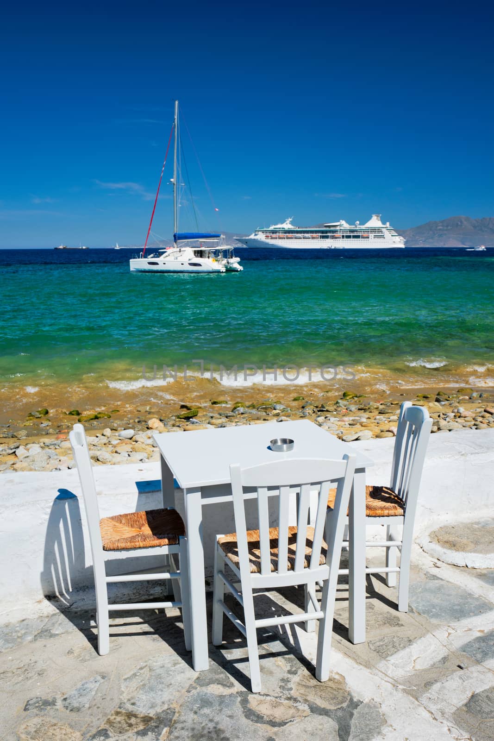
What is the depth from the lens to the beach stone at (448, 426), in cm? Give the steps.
Opposite edges: (437, 425), (463, 426)
Real size across the view ≈ 27.6 cm
Size in pixels = sqrt((463 - 437)^2 + (426 - 425)^2) = 26 px
Focal length ≈ 570 px
Distance = focal length * real size / size in pixels = 570 * 27.6 / 26 = 605.1 cm
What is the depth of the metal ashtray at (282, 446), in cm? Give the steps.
Opposite edges: (269, 445), (294, 445)
Real size across the view ≈ 10.8 cm
Size in pixels = 294 - 269 = 25 px
Distance = focal length * real size / size in pixels = 570 * 10.8 / 25 = 246.2 cm
